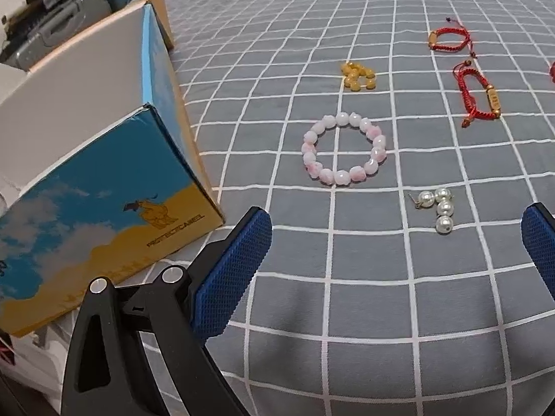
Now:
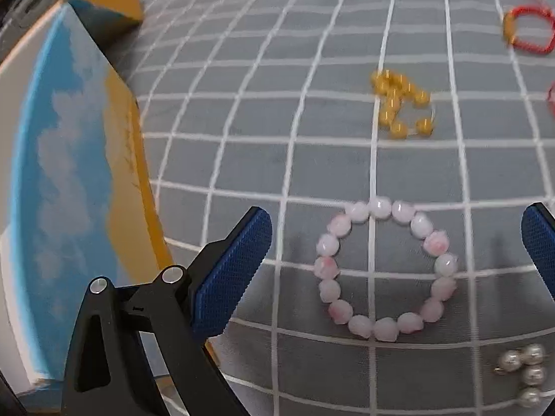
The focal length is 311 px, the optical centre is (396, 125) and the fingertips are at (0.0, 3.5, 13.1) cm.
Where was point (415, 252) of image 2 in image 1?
[362, 140]
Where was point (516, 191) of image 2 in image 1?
[426, 112]
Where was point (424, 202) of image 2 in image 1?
[369, 118]
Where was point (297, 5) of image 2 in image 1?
[294, 36]
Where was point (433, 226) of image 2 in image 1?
[372, 124]
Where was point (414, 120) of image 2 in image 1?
[365, 83]
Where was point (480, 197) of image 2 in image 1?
[402, 114]
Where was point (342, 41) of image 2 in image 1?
[323, 52]
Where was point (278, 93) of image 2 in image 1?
[283, 76]
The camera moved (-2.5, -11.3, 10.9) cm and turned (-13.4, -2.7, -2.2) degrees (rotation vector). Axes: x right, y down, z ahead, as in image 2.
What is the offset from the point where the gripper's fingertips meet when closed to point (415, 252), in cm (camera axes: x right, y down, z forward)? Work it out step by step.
Same point in image 1: (362, 140)
Lens distortion: small
Corrected for the turn = (362, 140) rotated by (13.4, 2.7, 2.2) degrees = (377, 66)
Shift in y = 66 − 252 = -186 px
Pixels from centre = 66 − 125 = -59 px
Depth = (focal length × move down − pixels from centre × move ahead) ÷ shift = (311 × (-11.3) − (-59) × 10.9) ÷ (-186) = (-3514.3 − (-643.1)) ÷ (-186) = -2871.2 ÷ (-186) = 15.4 cm
Right of the camera ≈ 1.0 cm
Down from the camera ≈ 6.7 cm
Offset = (right, down, depth) − fingertips = (1.0, 6.7, 15.4) − (0.0, 3.5, 13.1) = (1.0, 3.2, 2.3) cm
If I closed now, would that point be between the fingertips? no
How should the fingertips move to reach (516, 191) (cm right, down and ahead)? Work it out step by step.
Same point in image 1: (426, 112)
Lens distortion: small
Corrected for the turn = (426, 112) rotated by (13.4, 2.7, 2.2) degrees = (444, 38)
Shift in y = 38 − 191 = -153 px
Pixels from centre = 38 − 125 = -87 px
Depth = (focal length × move down − pixels from centre × move ahead) ÷ shift = (311 × (-11.3) − (-87) × 10.9) ÷ (-153) = (-3514.3 − (-948.3)) ÷ (-153) = -2566 ÷ (-153) = 16.8 cm
Right of the camera ≈ 7.0 cm
Down from the camera ≈ 3.8 cm
Offset = (right, down, depth) − fingertips = (7.0, 3.8, 16.8) − (0.0, 3.5, 13.1) = (7.0, 0.3, 3.7) cm
If I closed now, would that point be between the fingertips? no
